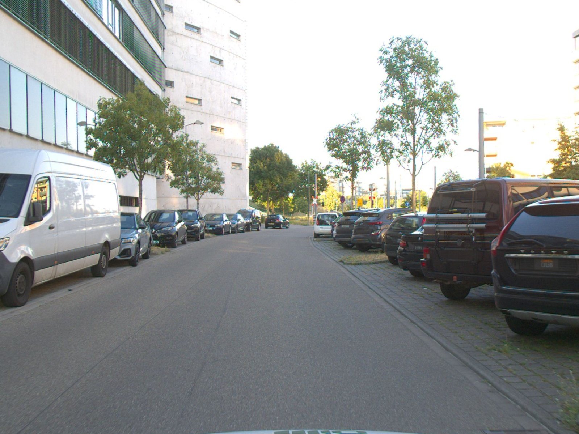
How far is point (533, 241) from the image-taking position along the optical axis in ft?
21.0

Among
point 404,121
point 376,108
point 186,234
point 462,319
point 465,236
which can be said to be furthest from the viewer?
point 186,234

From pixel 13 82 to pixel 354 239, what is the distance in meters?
13.4

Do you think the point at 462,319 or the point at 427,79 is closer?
the point at 462,319

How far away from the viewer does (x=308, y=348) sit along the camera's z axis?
672 cm

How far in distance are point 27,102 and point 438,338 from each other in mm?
20901

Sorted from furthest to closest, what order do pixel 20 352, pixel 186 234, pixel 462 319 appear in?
pixel 186 234 → pixel 462 319 → pixel 20 352

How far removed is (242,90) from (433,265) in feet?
173

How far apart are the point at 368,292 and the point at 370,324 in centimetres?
328

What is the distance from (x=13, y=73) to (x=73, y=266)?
1177 centimetres

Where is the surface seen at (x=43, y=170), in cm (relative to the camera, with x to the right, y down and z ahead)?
(-428, -78, 1017)

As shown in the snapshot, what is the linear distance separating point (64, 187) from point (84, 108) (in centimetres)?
1837

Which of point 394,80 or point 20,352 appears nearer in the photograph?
point 20,352

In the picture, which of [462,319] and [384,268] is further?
[384,268]

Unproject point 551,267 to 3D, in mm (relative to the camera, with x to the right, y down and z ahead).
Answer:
(2783, 513, 6212)

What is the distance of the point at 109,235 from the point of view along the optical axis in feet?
44.8

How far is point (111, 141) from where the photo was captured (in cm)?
2065

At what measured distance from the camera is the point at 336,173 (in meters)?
34.3

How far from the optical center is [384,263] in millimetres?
17115

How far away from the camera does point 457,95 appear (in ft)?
61.3

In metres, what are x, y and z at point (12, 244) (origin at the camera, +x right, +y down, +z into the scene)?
(-4.20, 0.39, 8.87)

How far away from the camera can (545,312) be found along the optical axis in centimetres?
626

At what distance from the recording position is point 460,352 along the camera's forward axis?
663cm
